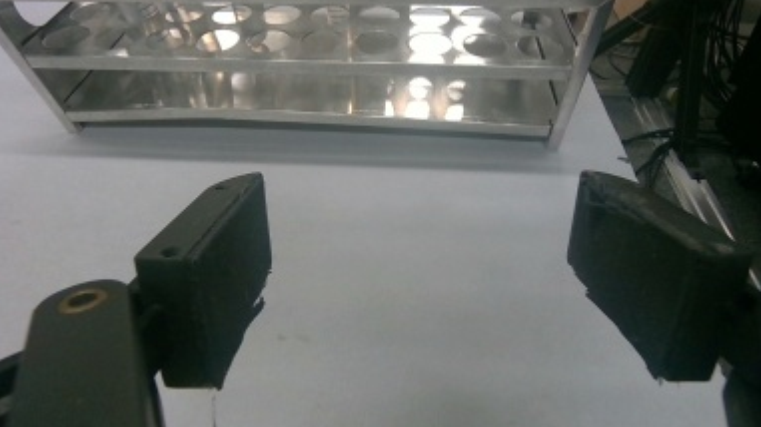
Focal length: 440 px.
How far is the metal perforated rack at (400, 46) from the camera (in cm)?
18.3
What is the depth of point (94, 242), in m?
0.174
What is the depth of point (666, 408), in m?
0.131
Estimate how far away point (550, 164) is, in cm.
19.8
